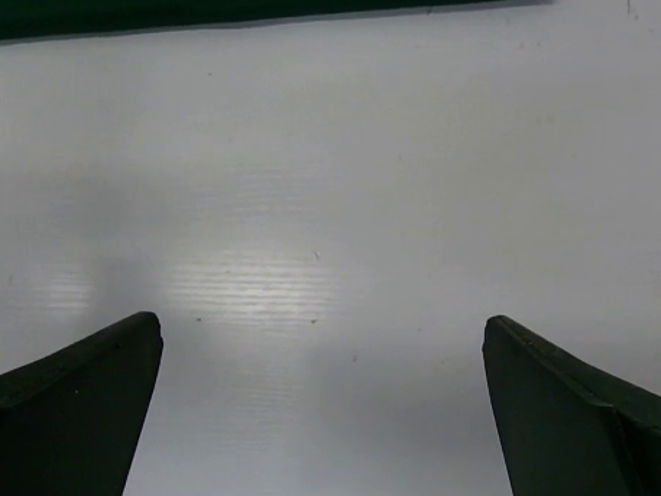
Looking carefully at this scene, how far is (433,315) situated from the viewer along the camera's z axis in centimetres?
31.4

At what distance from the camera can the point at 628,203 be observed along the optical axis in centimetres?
31.2

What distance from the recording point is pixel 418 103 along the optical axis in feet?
1.084

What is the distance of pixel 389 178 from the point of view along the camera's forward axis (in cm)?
32.6

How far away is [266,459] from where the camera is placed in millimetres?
312

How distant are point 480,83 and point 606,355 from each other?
0.168m

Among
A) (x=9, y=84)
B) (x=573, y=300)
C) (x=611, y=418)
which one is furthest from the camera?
(x=9, y=84)

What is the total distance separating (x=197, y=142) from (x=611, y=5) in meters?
0.256

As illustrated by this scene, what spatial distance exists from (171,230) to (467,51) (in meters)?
0.203

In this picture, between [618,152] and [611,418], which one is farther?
[618,152]

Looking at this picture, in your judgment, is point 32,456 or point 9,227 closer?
point 32,456

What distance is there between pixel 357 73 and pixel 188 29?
0.108m

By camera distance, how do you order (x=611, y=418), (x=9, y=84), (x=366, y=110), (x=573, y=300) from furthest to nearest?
(x=9, y=84)
(x=366, y=110)
(x=573, y=300)
(x=611, y=418)

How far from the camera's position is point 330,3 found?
13.16 inches

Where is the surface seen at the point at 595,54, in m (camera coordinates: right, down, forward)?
(0.153, -0.112, 0.325)

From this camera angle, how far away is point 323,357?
1.037 ft

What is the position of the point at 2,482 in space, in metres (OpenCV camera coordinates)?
(-0.049, 0.035, 0.085)

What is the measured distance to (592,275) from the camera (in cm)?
30.8

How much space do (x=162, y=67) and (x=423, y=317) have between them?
216 millimetres

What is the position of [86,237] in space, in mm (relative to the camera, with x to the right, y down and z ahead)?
(-145, -6, 338)

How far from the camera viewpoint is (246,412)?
0.316 metres

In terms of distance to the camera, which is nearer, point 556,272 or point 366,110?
point 556,272

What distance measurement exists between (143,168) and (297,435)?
0.180 meters
